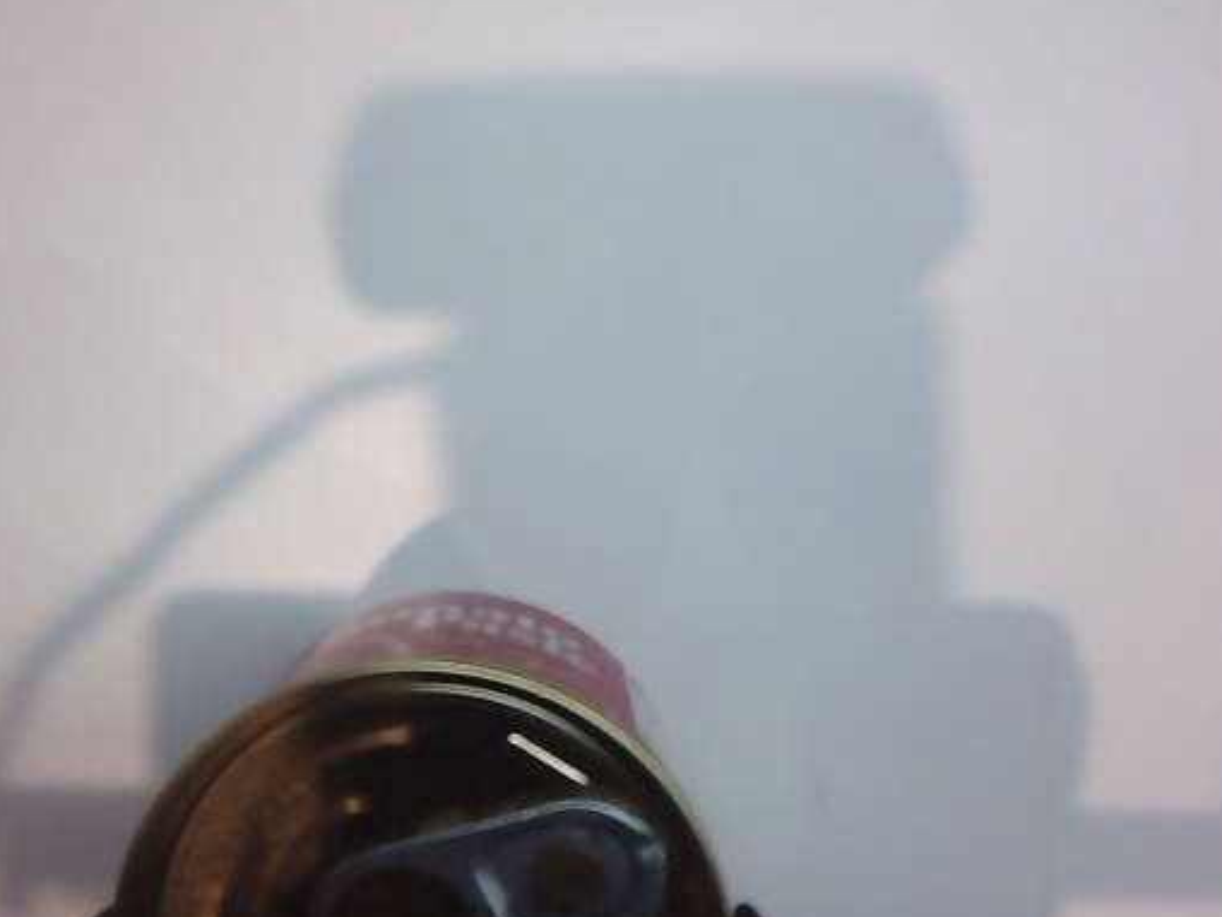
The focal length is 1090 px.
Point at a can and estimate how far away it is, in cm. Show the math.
Location: (426, 882)
Edge pixels: (133, 848), (703, 848)
Size in pixels = 703 - 133 = 570 px
Real size ≈ 4.8 cm
Depth = focal length * real size / size in pixels = 1090 * 4.8 / 570 = 9.2 cm
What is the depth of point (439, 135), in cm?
14.5
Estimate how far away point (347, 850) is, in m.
0.09
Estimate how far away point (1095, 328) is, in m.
0.14
